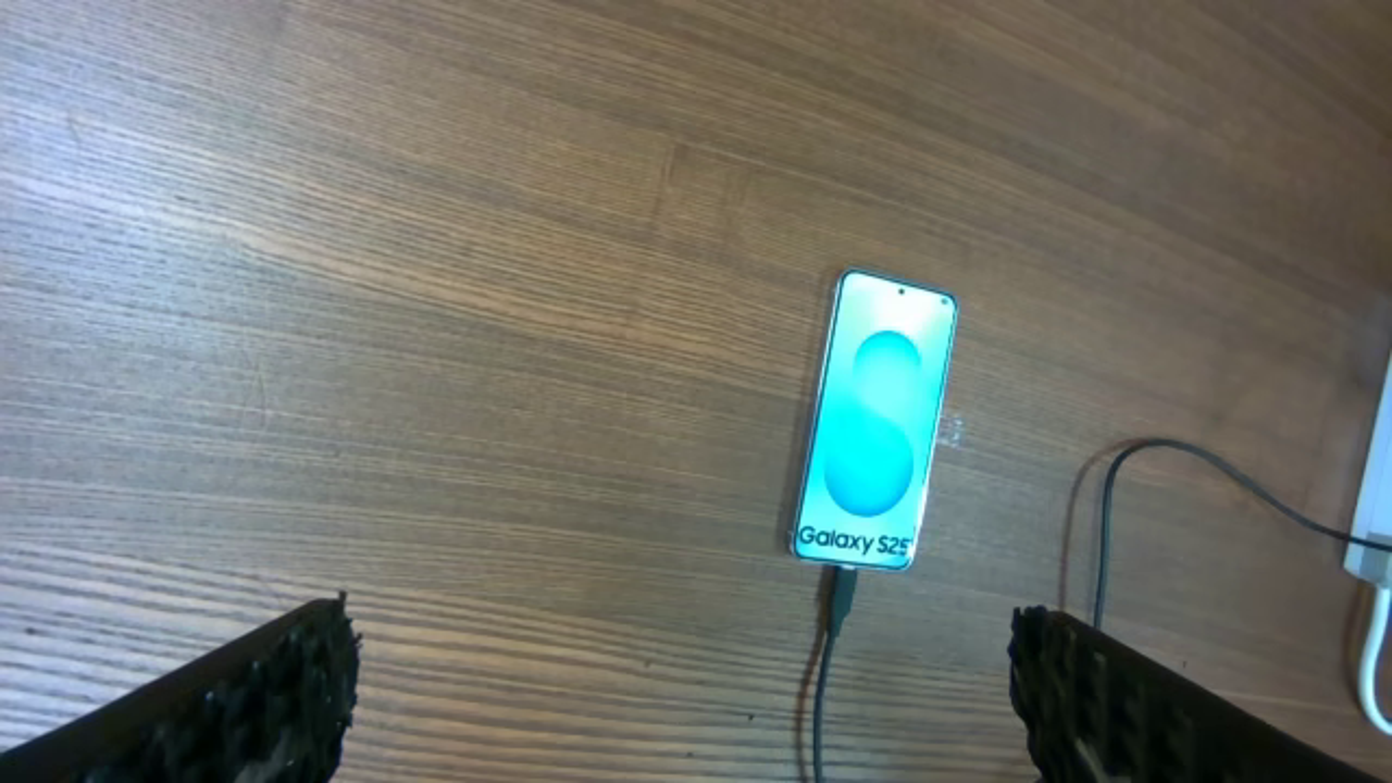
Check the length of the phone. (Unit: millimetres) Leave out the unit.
146
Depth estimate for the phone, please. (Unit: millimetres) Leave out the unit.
356
